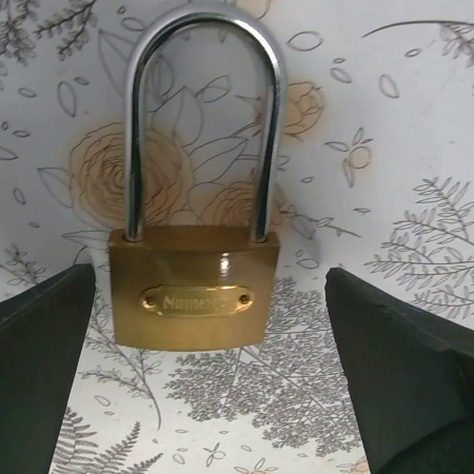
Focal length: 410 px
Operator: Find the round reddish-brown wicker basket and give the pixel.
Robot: The camera can't see the round reddish-brown wicker basket from here.
Operator: Locate a steel shackle with one point.
Robot: (203, 97)
Operator: Robot, is the padlock at (195, 299) under 0.03 m from your finger tips? Reply YES or NO.
Robot: YES
